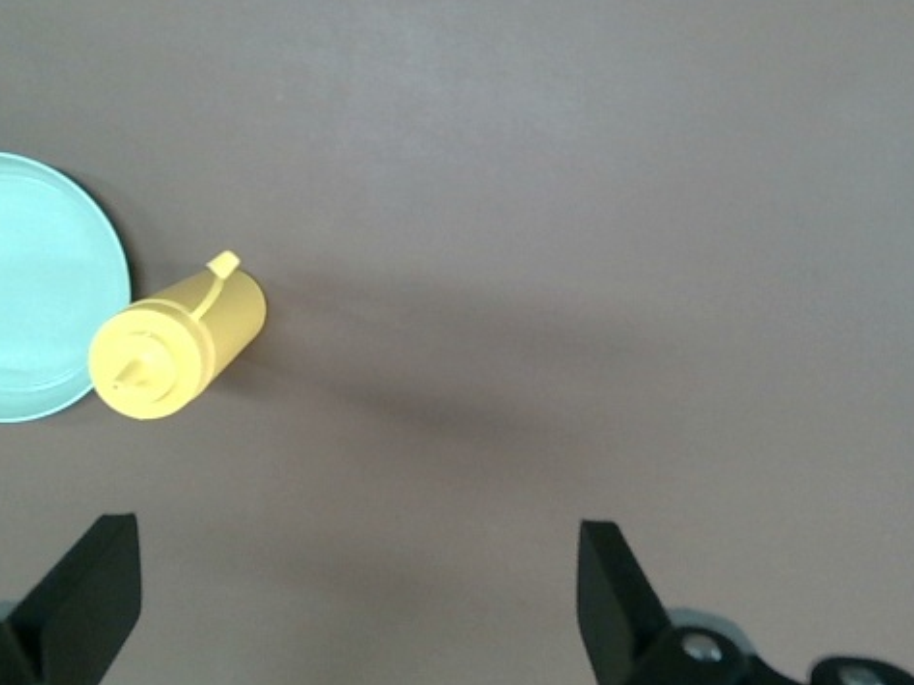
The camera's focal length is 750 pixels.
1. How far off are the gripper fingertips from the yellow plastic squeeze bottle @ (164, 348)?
25.7 centimeters.
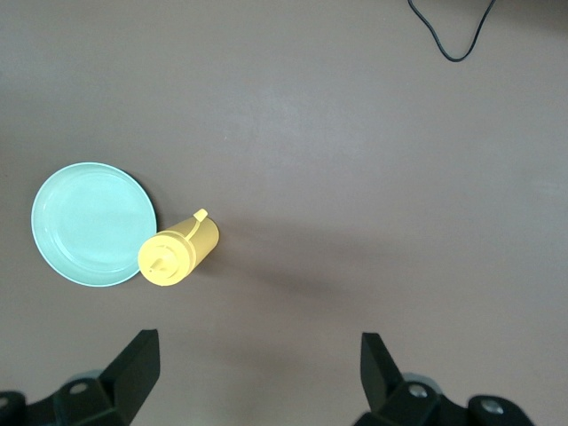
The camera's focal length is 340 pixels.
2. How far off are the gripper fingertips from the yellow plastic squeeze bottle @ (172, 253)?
25.8 centimeters.
